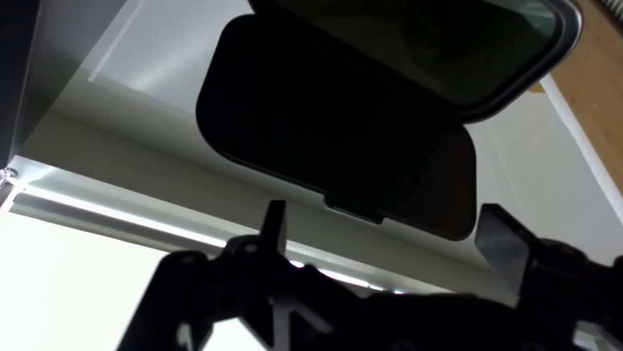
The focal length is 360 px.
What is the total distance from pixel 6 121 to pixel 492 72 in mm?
352

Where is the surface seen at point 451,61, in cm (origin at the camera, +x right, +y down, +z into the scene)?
(13.3, -11.1, 34.5)

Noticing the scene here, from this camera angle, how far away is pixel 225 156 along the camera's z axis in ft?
0.679

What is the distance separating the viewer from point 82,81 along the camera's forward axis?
557 millimetres

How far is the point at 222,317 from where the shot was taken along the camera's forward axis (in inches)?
4.56

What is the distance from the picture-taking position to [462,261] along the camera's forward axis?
3.222ft

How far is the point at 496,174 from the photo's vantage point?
0.721 metres

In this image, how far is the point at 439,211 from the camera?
0.905 ft

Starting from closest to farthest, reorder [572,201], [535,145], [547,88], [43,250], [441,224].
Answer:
[441,224], [547,88], [43,250], [535,145], [572,201]

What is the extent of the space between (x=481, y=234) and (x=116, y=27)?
0.530m

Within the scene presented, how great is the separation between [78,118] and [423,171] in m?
0.602

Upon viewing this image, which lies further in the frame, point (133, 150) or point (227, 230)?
point (227, 230)

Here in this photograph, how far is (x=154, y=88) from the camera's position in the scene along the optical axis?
56.1 cm

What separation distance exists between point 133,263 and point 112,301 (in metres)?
0.070

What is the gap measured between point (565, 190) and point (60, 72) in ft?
2.857

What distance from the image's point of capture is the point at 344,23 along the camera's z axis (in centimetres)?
28.5

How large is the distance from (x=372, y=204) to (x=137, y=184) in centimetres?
49.9

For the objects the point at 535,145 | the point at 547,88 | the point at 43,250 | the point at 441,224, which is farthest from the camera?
the point at 535,145

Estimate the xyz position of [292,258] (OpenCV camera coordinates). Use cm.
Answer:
(-4.7, 18.0, 78.9)

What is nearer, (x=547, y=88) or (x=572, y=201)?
(x=547, y=88)

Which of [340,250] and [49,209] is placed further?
[340,250]

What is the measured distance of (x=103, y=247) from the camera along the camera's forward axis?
2.093ft

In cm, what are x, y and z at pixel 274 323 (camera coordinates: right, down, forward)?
(-1.1, 4.0, 9.9)
